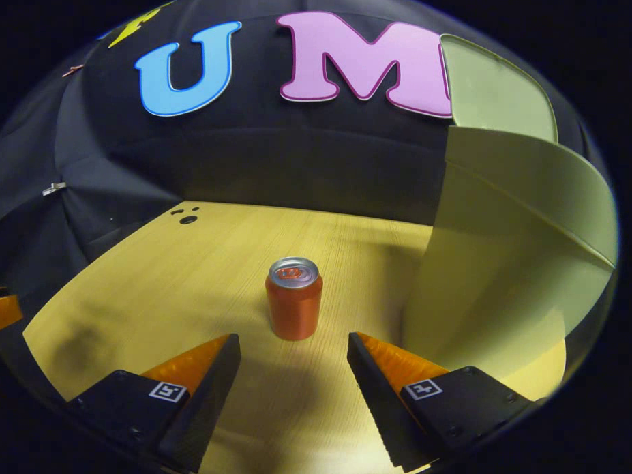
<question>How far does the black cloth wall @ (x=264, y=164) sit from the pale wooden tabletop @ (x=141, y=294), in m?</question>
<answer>0.441 metres</answer>
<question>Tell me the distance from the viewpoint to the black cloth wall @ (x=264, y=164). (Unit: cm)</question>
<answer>51.8 centimetres</answer>
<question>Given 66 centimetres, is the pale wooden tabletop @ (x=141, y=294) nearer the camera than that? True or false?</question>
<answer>true</answer>
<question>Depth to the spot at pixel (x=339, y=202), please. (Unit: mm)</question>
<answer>577 millimetres</answer>
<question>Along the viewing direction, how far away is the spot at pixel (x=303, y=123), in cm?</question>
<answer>41.1 centimetres</answer>
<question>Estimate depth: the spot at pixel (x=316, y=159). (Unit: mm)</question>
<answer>482 millimetres</answer>
